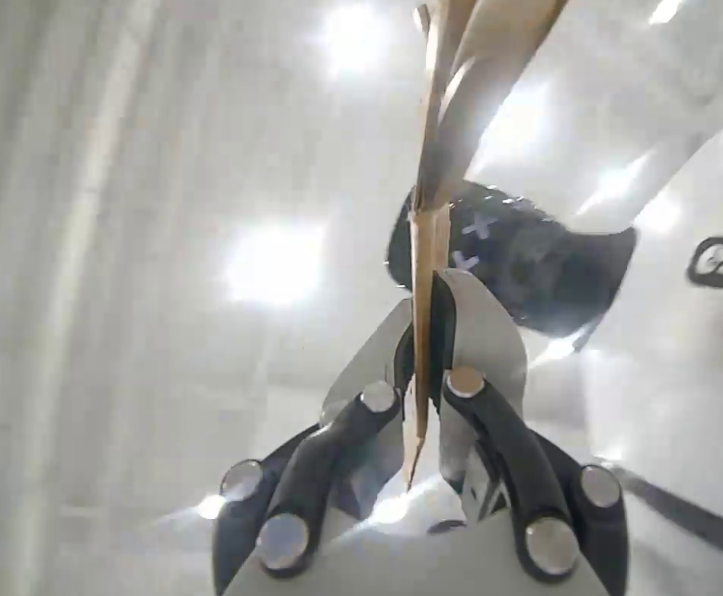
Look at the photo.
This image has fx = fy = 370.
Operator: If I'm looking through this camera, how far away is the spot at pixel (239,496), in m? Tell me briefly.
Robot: The range from the camera to the spot at pixel (239,496) is 0.071 m.
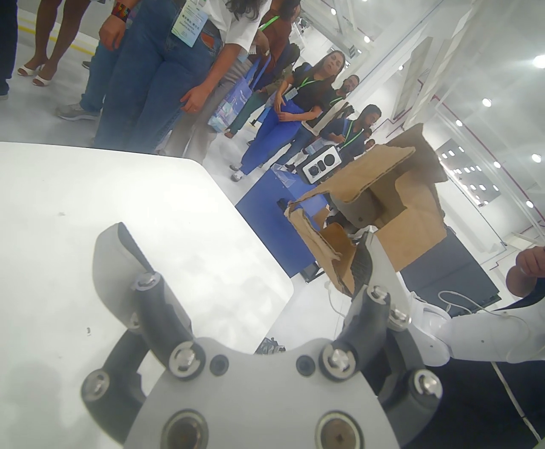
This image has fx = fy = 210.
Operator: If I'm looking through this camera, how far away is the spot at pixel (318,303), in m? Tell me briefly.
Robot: The range from the camera to the spot at pixel (318,303) is 2.017 m.
